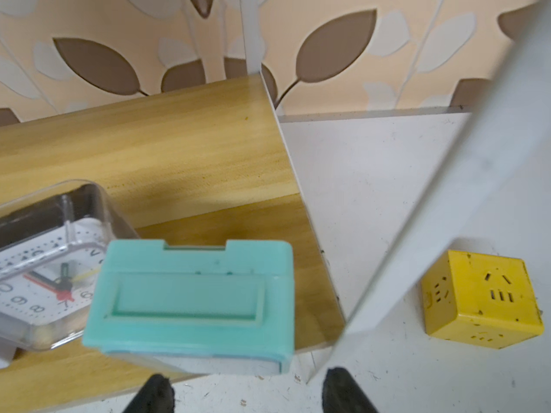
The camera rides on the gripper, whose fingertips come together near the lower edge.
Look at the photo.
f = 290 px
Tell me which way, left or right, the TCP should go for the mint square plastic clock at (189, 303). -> Left, judging by the image.
